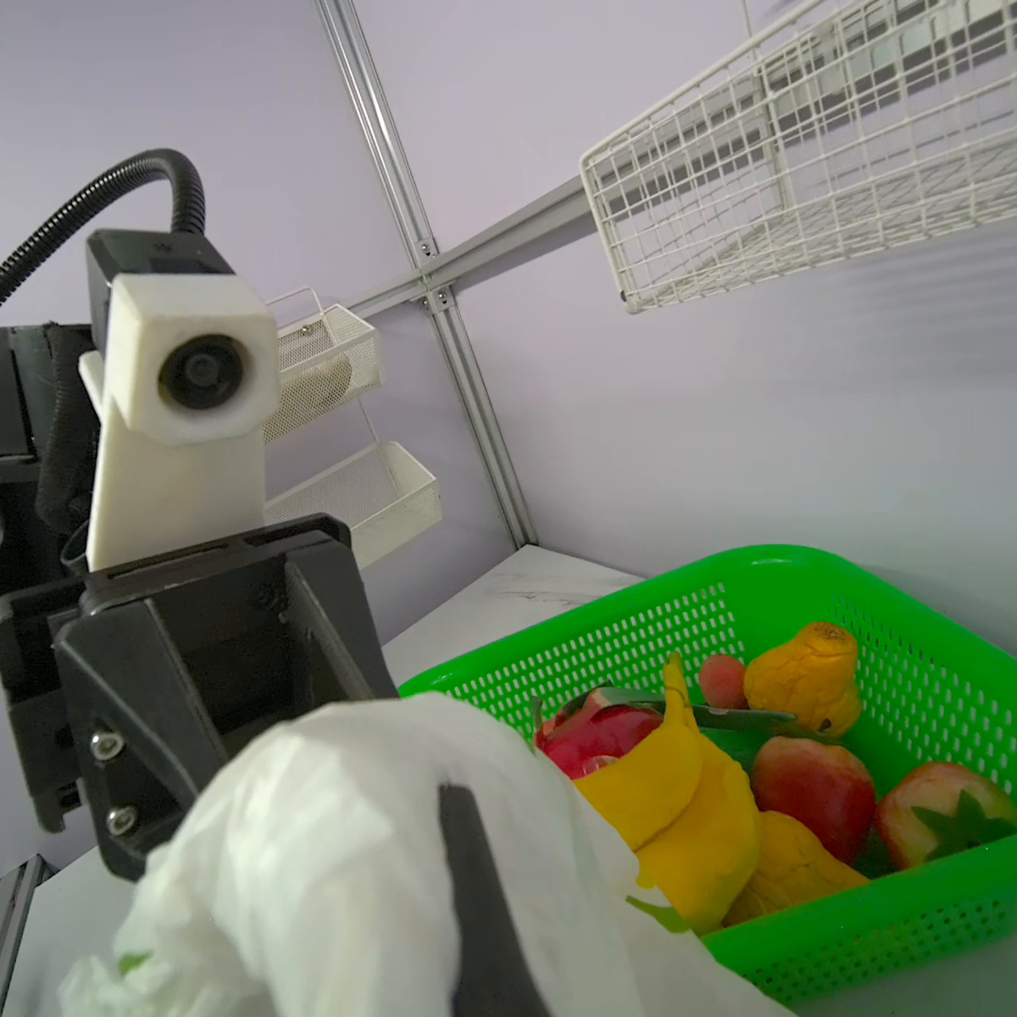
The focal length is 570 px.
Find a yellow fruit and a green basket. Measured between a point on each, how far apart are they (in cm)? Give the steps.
Yellow fruit: at (803, 675), depth ~ 36.7 cm
Green basket: at (956, 704), depth ~ 30.5 cm
Gap in the image plane ~ 4.1 cm
Depth gap = 36.7 - 30.5 = 6.2 cm
Distance = sqrt(gap in the image plane**2 + depth gap**2) = sqrt(4.1**2 + 6.2**2) = 7.4 cm
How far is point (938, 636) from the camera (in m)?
0.31
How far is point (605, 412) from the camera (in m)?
0.63
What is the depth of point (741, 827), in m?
0.27
